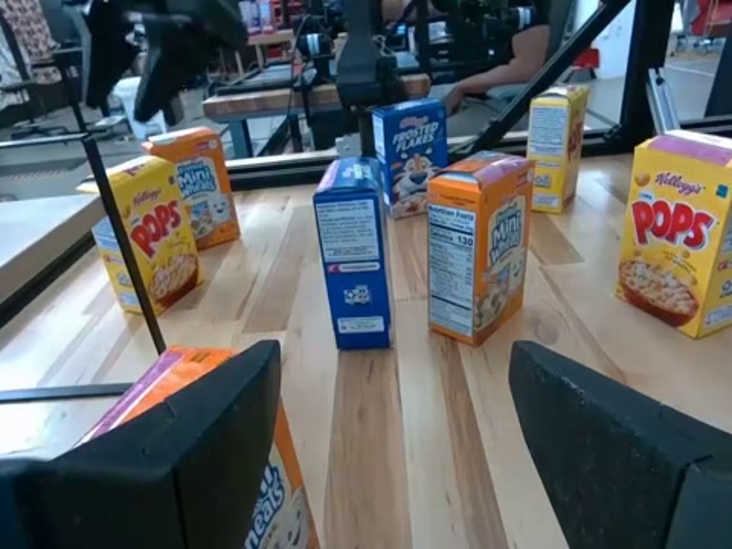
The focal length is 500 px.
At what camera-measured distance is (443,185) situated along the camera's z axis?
315mm

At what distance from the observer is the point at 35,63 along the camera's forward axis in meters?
4.219

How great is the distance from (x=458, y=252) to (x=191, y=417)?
277 millimetres

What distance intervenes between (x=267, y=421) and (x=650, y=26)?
760 mm

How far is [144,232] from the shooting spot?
42.0 cm

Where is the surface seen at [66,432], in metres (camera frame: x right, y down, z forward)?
(-0.200, 0.105, 0.322)

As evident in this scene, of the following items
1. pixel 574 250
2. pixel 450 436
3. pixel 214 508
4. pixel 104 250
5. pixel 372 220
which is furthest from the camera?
pixel 574 250

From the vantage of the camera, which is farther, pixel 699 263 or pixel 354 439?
pixel 699 263

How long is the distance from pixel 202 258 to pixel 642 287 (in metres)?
0.427

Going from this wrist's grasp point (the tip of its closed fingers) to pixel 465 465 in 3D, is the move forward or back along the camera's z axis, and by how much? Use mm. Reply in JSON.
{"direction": "forward", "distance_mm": 161}

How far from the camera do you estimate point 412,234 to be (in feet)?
1.793

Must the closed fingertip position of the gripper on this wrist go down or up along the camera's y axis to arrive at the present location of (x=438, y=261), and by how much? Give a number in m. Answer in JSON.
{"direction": "up", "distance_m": 0.029}

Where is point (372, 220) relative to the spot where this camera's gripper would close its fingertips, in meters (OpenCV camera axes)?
(-0.004, -0.055, 0.209)

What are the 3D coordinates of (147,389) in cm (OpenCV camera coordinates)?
(-7.1, 3.7, 15.8)

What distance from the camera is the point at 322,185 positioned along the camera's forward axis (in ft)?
1.067

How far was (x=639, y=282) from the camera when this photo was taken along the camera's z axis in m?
0.374

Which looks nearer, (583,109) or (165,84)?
(165,84)

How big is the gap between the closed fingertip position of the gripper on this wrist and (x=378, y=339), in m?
0.255

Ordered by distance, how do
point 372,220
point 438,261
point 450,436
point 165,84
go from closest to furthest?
point 450,436
point 372,220
point 438,261
point 165,84

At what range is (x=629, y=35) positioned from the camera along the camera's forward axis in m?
0.672

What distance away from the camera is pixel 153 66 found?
1.196 ft

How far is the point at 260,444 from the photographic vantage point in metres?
0.089

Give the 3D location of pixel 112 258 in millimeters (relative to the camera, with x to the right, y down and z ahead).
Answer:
(-217, -14, 416)

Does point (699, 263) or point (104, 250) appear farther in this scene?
point (104, 250)

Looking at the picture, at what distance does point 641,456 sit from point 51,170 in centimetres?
552.0

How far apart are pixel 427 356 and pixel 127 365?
0.234 m

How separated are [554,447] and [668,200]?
30.8 cm
